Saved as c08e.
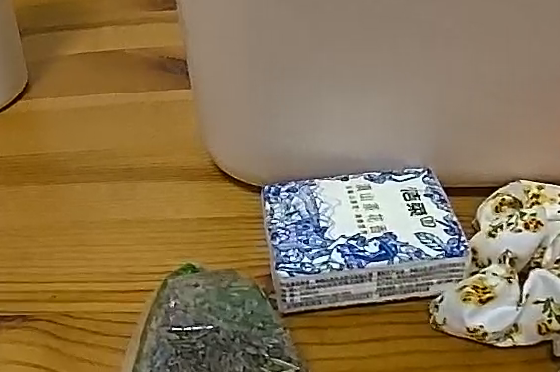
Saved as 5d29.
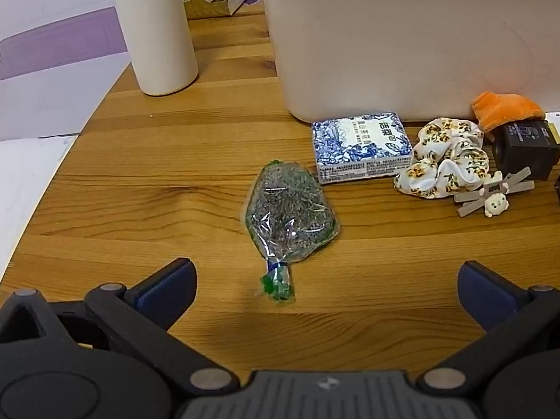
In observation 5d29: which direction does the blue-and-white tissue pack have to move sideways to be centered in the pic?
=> Left.
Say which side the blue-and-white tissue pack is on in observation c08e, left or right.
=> Right.
